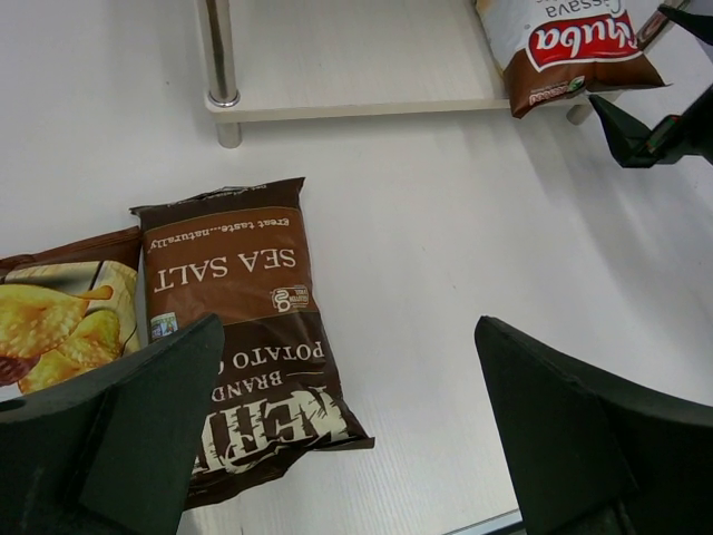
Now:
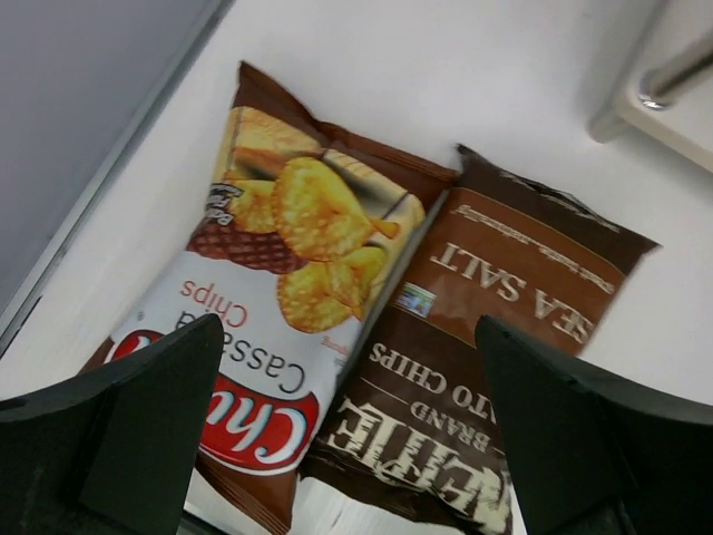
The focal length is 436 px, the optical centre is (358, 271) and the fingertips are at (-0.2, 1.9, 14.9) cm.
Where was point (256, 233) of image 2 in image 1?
out of view
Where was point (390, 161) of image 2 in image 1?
[78, 252]
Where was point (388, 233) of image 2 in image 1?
[102, 296]
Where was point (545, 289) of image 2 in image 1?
[242, 251]
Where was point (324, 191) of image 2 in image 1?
[21, 301]
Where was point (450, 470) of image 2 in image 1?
[270, 415]
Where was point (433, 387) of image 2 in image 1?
[216, 371]
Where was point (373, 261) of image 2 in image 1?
[103, 321]
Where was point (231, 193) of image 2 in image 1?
out of view
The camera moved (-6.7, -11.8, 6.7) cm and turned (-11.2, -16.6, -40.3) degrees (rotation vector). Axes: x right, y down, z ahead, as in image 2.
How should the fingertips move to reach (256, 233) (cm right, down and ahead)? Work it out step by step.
Same point in image 1: out of view, so can't triangulate
Depth ≈ 26.4 cm
Right of the camera = (x - centre x) × depth / focal length = (256 - 358) × 26.4 / 436 = -6.2 cm
Down from the camera = (y - centre y) × depth / focal length = (233 - 271) × 26.4 / 436 = -2.3 cm
From the fingertips = (right, down, depth) - fingertips = (-6.2, -2.3, 26.4) - (-0.2, 1.9, 14.9) = (-6.0, -4.2, 11.5) cm
Between the fingers? no
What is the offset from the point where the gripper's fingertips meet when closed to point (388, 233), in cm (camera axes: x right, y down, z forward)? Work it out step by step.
Same point in image 1: (102, 296)
Lens distortion: small
Corrected for the turn = (102, 296) rotated by (11.2, 16.6, 40.3) degrees = (303, 99)
Parallax in y = 99 - 233 = -134 px
Pixels from centre = 99 - 271 = -172 px
Depth = (focal length × move down - pixels from centre × move ahead) / parallax = (436 × (-11.8) - (-172) × 6.7) / (-134) = (-5144.8 - (-1152.4)) / (-134) = -3992.4 / (-134) = 29.8 cm
Right of the camera = (x - centre x) × depth / focal length = (388 - 358) × 29.8 / 436 = 2.1 cm
Down from the camera = (y - centre y) × depth / focal length = (233 - 271) × 29.8 / 436 = -2.6 cm
From the fingertips = (right, down, depth) - fingertips = (2.1, -2.6, 29.8) - (-0.2, 1.9, 14.9) = (2.3, -4.5, 14.9) cm
Between the fingers? no
